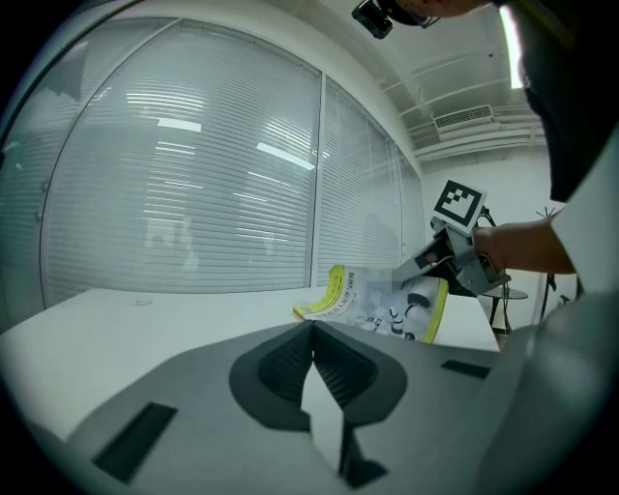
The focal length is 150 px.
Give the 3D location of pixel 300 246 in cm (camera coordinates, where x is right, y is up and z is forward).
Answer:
(-4.3, 0.8, 59.0)

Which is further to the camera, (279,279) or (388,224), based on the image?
(388,224)

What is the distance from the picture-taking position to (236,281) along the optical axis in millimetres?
437

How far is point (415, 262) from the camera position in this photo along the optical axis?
196mm

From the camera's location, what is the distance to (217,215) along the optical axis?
40.3 cm

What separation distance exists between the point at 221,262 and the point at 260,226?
176mm

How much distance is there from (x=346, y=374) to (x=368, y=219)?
0.922 m

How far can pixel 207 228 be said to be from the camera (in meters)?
0.385

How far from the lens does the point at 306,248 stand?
1.989 feet

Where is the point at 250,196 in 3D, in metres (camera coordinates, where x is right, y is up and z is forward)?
(-0.209, 0.177, 0.466)

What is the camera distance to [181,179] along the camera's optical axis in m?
0.328

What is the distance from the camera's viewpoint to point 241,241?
45.1 centimetres

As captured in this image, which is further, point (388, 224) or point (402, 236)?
point (402, 236)

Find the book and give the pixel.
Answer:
(372,305)

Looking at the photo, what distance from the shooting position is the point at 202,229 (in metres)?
0.377

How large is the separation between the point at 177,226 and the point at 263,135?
45.8 cm

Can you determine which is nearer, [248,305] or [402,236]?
[248,305]

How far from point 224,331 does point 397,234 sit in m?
1.345
